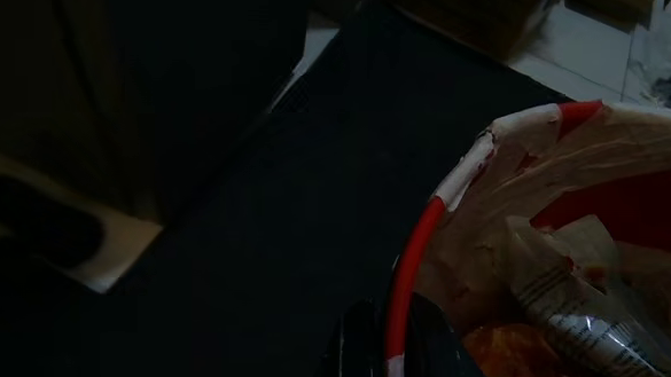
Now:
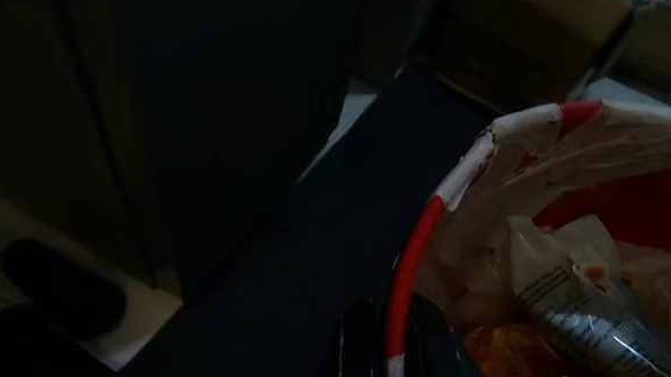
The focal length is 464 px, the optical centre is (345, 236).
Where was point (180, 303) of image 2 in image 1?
[160, 227]
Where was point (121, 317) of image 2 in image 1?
[101, 245]
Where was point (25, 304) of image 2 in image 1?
[5, 237]
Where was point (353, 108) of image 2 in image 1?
[316, 42]
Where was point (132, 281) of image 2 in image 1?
[109, 211]
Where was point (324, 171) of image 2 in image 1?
[291, 103]
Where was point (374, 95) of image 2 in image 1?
[336, 29]
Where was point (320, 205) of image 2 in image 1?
[289, 135]
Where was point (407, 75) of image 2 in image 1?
[369, 9]
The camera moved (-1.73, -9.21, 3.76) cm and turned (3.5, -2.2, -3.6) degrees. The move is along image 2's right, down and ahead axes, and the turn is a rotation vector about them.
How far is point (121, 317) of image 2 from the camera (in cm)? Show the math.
Same point in image 1: (101, 245)
Lens distortion: small
Without the rotation = (101, 245) rotated by (-3.5, 2.2, 3.6) degrees = (122, 258)
Disparity in y = 258 - 317 = -59 px
Pixels from centre = 258 - 236 = 22 px
Depth = (focal length * move down - pixels from centre * move ahead) / disparity = (464 * (-9.21) - 22 * 3.76) / (-59) = (-4273.44 - 82.72) / (-59) = -4356.16 / (-59) = 73.8 cm
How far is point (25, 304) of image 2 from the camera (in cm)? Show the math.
Same point in image 1: (5, 237)
Lens distortion: small
Without the rotation = (5, 237) rotated by (-3.5, 2.2, 3.6) degrees = (31, 245)
Disparity in y = 245 - 304 = -59 px
Pixels from centre = 245 - 236 = 9 px
Depth = (focal length * move down - pixels from centre * move ahead) / disparity = (464 * (-9.21) - 9 * 3.76) / (-59) = (-4273.44 - 33.84) / (-59) = -4307.28 / (-59) = 73.0 cm
